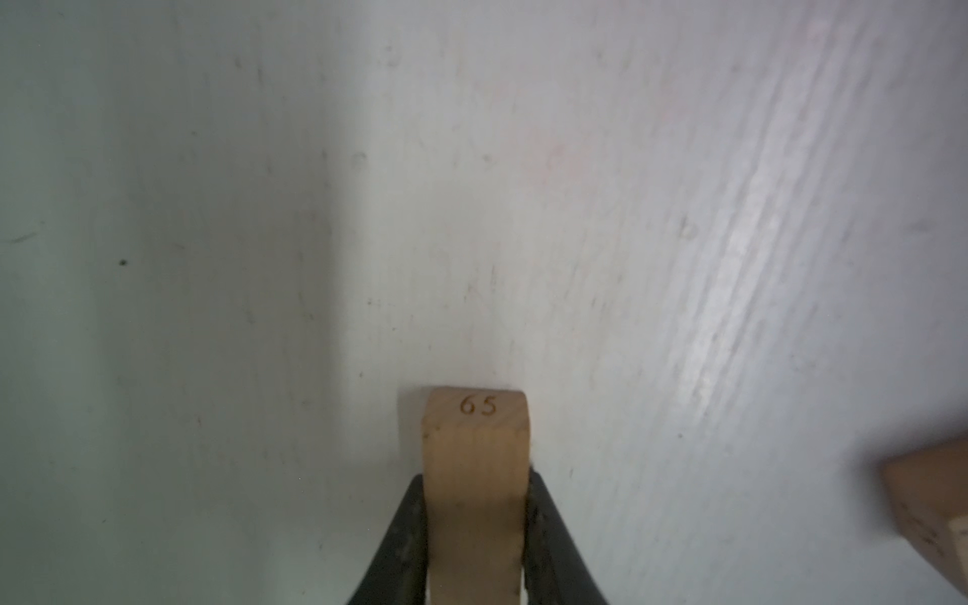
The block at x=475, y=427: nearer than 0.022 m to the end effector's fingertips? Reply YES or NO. NO
